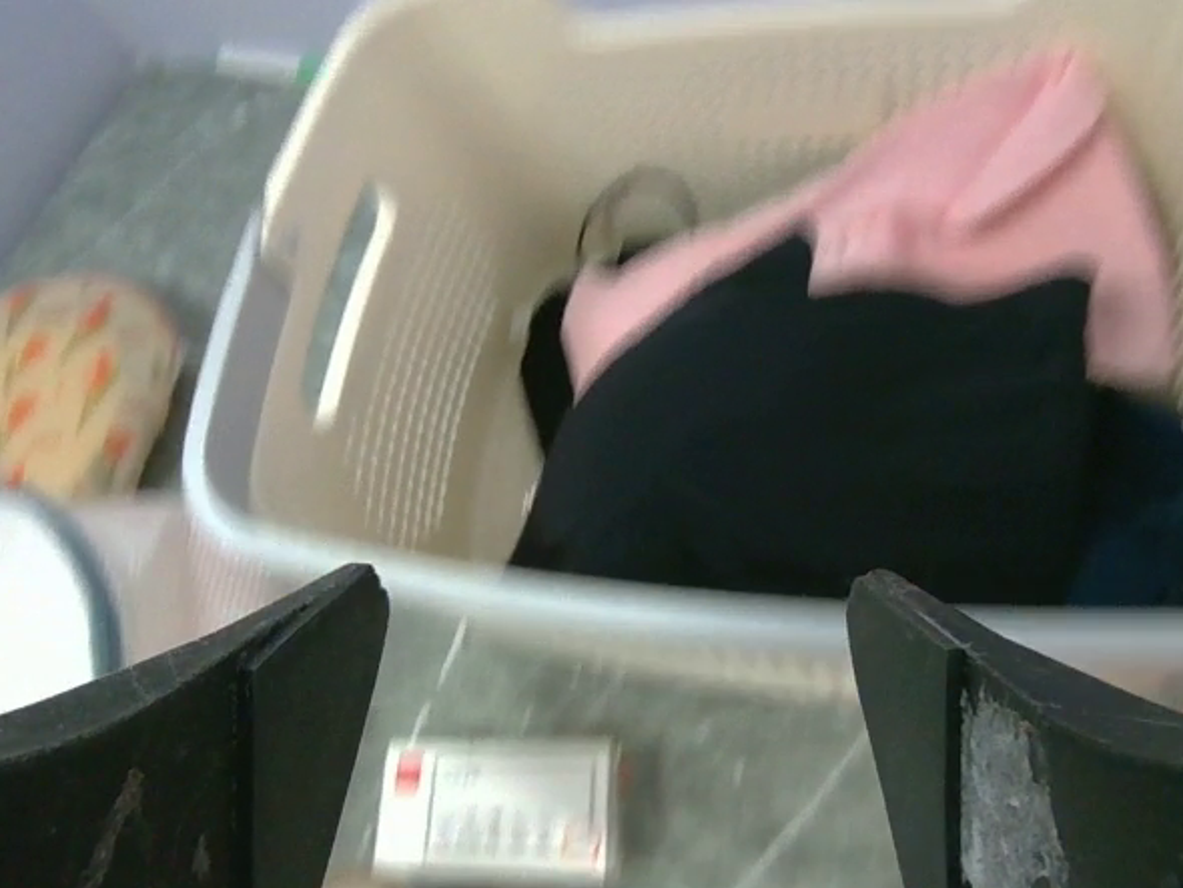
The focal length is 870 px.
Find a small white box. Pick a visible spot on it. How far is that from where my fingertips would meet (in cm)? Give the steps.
Where the fingertips would meet: pixel (615, 586), depth ≈ 14.9 cm
Small white box: pixel (494, 806), depth ≈ 38.7 cm
Ahead = object depth − fingertip depth = 38.7 − 14.9 = 23.8 cm
Right of the fingertips ≈ -6.3 cm
Down from the fingertips ≈ 12.8 cm
Total distance = √(ahead² + right² + down²) = √(23.8² + (-6.3)² + 12.8²) = 27.7 cm
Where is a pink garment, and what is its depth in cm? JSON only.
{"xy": [985, 199], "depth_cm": 36.8}
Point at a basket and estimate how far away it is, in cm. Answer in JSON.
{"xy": [488, 105], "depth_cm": 41.0}
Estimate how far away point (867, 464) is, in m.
0.303
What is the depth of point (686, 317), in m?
0.315
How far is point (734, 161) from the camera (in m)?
0.433
